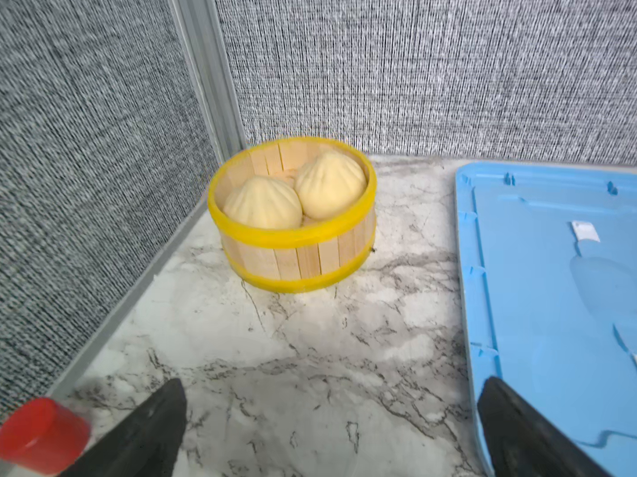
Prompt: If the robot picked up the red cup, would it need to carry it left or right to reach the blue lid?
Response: Right.

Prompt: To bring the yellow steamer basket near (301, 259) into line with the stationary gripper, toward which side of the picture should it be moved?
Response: Right.

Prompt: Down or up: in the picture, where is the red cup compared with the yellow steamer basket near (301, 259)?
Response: Down.

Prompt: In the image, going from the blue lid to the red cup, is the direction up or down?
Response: Down.

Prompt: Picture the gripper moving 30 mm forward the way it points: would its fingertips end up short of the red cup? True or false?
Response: True.

